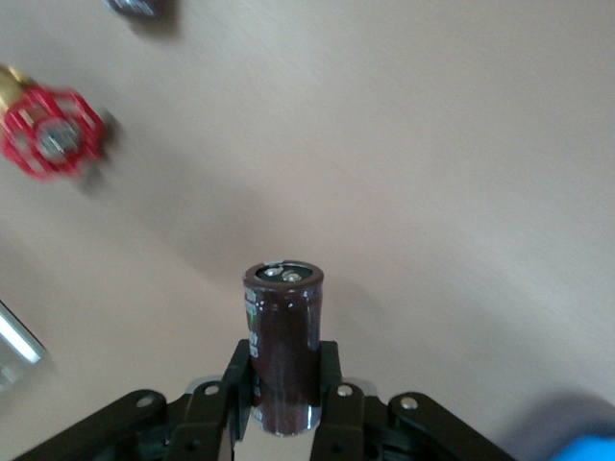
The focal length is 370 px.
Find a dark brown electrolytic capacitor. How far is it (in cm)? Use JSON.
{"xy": [282, 346], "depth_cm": 13.3}
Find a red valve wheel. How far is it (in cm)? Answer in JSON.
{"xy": [47, 134], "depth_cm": 18.6}
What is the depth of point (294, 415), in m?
0.141
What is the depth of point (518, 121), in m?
0.207
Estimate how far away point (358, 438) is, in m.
0.089
